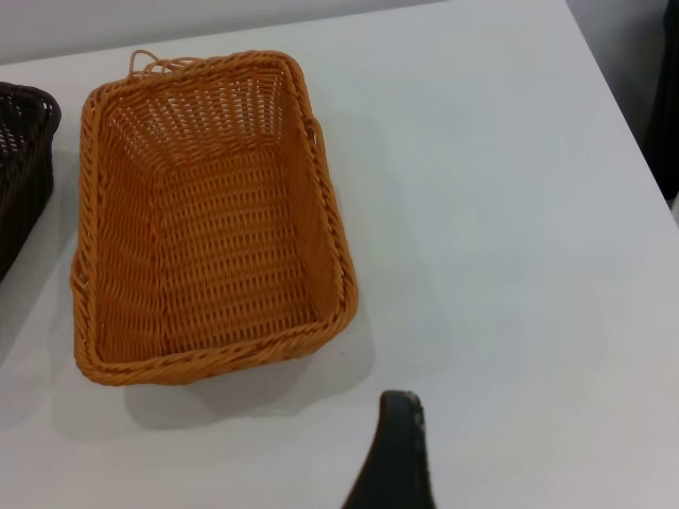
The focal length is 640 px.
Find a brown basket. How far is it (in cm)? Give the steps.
Location: (213, 269)
Opposite edges: (81, 217), (340, 217)
Size in the image = 340 - 81 = 259 px
Real size ≈ 18.1 cm
Distance = focal length · real size / size in the image = 640 · 18.1 / 259 = 44.7 cm
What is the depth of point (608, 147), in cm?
52.9
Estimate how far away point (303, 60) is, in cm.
61.1
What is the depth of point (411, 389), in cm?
43.8
